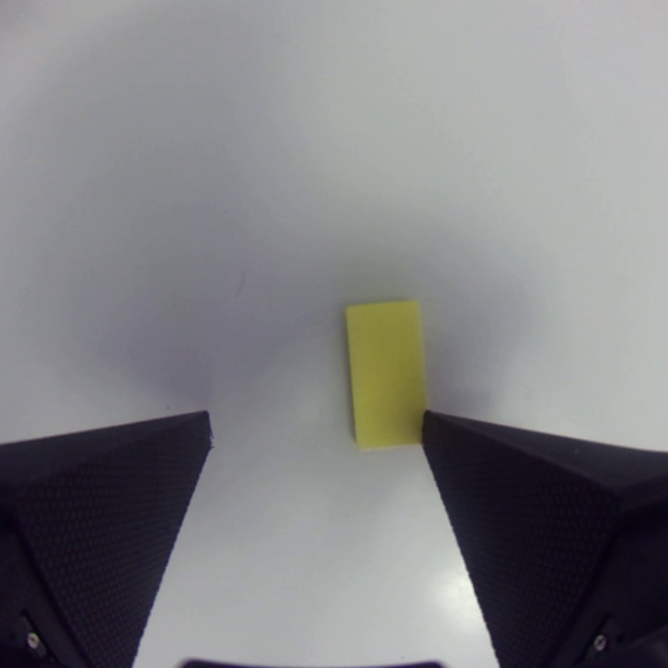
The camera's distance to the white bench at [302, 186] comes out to 13 cm.
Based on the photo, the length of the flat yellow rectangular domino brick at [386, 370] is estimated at 4 cm.
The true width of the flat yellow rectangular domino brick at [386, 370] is 2 cm.
